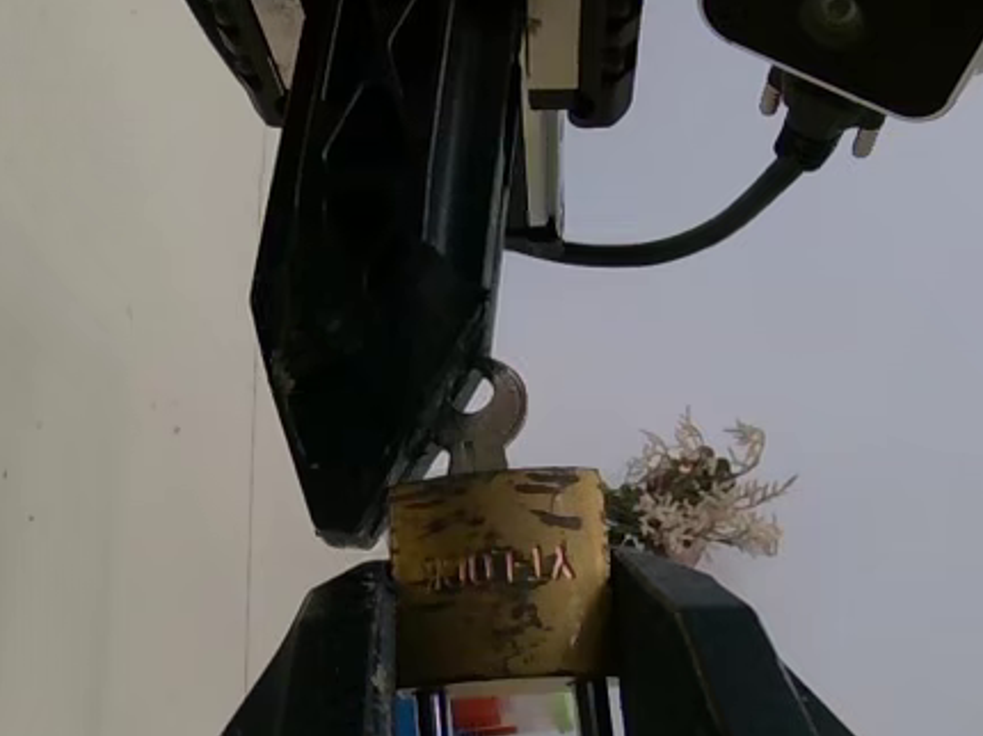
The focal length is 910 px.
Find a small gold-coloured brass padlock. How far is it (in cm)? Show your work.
Location: (501, 561)
Edge pixels: (397, 583), (607, 570)
Span in pixels = sqrt((607 - 397)^2 + (583 - 570)^2) = 210 px
Real span: about 2.2 cm
Depth = focal length * real span / span in pixels = 910 * 2.2 / 210 = 9.5 cm
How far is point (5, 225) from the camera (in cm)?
24.3
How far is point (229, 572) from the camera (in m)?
0.37
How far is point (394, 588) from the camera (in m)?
0.10
